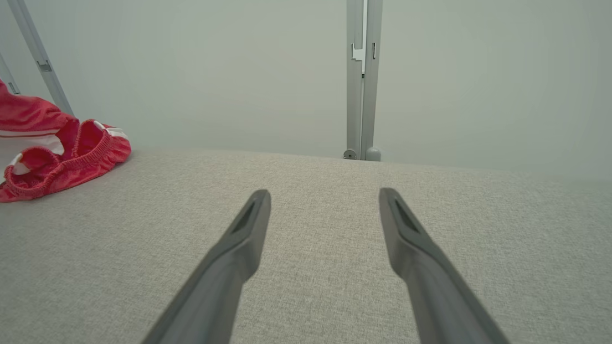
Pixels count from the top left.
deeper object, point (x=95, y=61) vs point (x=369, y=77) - Point (x=95, y=61).
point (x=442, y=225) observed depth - 267 mm.
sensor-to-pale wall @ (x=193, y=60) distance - 751 mm.
